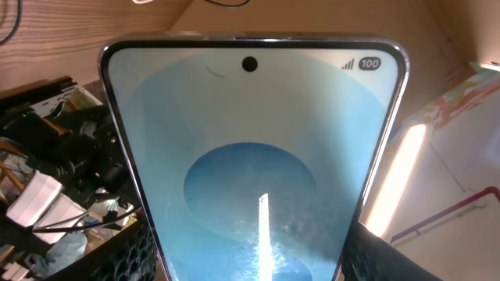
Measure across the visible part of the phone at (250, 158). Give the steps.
Real span ≈ 7.3 cm
Endpoints: (126, 158), (379, 158)
Apparent span = 379 - 126 = 253 px
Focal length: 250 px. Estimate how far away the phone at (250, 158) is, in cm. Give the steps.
Depth = focal length × real span / apparent span = 250 × 7.3 / 253 = 7.2 cm
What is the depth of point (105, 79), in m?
0.062
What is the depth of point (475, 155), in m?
1.877
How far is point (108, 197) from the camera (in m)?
0.446
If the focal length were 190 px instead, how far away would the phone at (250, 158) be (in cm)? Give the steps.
Depth = focal length × real span / apparent span = 190 × 7.3 / 253 = 5.5 cm
